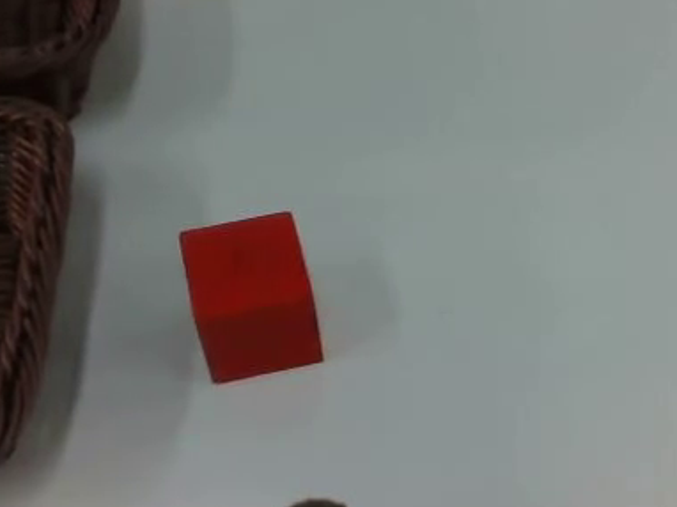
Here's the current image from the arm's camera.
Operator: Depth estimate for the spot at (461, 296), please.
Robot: 19.3 inches.
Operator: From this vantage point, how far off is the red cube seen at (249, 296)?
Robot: 17.2 inches.
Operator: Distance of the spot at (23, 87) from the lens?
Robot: 20.7 inches.
